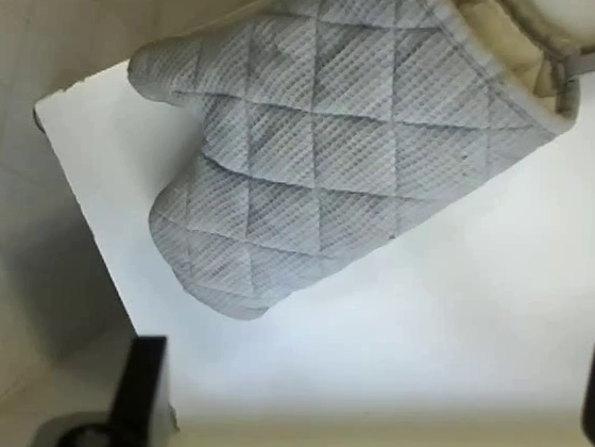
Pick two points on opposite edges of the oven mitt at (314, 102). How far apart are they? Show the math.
True size ≈ 15.4 cm
Edges: (261, 10), (394, 238)
Size in pixels = √((394 − 261)² + (238 − 10)²) = 264 px
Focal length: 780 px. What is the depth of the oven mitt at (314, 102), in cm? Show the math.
Distance from the camera = focal length × true size / size in pixels = 780 × 15.4 / 264 = 45.5 cm
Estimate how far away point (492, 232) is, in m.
0.480
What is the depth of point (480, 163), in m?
0.407
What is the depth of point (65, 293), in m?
1.065
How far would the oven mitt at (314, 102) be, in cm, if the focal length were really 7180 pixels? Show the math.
Distance from the camera = focal length × true size / size in pixels = 7180 × 15.4 / 264 = 418.8 cm
